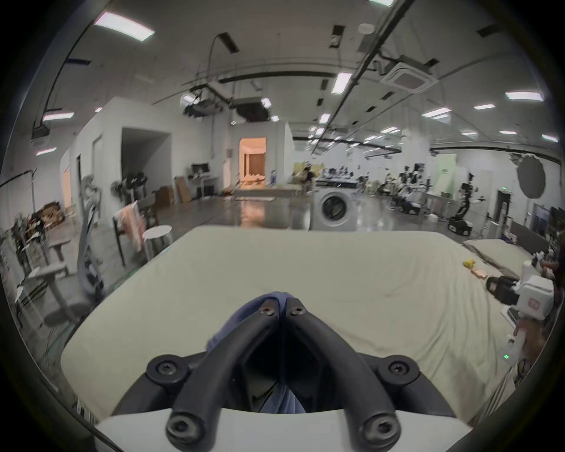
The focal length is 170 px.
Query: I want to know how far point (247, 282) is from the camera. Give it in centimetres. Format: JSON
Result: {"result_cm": 54.7}
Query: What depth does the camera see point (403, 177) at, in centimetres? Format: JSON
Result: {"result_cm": 496.2}
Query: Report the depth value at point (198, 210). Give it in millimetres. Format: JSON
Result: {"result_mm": 4083}
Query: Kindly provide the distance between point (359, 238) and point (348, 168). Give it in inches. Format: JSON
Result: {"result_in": 291.2}
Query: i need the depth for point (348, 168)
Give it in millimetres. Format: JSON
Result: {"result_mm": 7256}
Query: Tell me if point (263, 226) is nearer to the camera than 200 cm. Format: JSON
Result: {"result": false}
